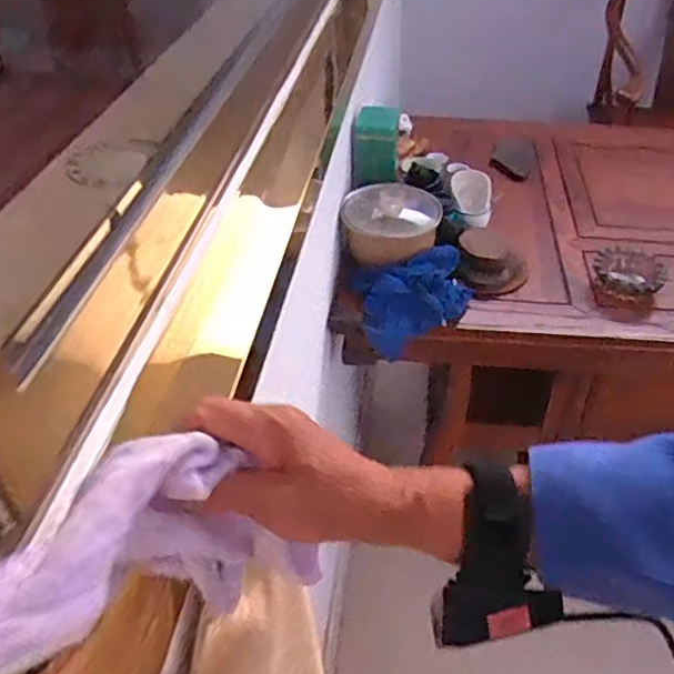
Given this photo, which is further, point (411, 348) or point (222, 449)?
point (411, 348)

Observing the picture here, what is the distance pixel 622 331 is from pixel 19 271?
2.632 ft

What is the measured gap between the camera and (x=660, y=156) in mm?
1268

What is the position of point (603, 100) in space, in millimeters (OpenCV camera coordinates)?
(776, -689, 1756)

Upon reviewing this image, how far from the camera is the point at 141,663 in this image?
41.9 cm

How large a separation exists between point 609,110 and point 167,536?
1859 millimetres

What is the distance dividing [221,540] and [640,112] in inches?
75.00

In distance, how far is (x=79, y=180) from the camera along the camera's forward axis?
0.741 metres

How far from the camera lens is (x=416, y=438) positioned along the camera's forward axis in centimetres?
168.2

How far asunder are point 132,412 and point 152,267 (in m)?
0.165

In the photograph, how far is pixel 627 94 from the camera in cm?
167.6

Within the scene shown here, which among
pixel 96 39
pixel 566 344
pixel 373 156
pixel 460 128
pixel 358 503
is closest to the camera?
pixel 358 503

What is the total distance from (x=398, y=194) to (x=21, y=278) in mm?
563

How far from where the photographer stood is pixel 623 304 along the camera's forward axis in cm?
97.4

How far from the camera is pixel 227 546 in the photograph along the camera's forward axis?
36.3 centimetres

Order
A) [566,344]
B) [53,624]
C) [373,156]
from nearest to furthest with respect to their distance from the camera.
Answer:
[53,624], [566,344], [373,156]

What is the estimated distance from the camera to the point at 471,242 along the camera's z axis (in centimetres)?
102.3

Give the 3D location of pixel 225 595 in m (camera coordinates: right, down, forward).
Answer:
(-0.059, 0.141, 0.370)

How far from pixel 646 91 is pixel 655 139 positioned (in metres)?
0.445

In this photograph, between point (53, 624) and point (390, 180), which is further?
point (390, 180)

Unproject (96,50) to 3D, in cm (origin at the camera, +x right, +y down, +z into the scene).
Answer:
(-70.3, -84.6, 193.2)

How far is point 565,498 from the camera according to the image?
13.64 inches

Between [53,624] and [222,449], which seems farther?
[222,449]
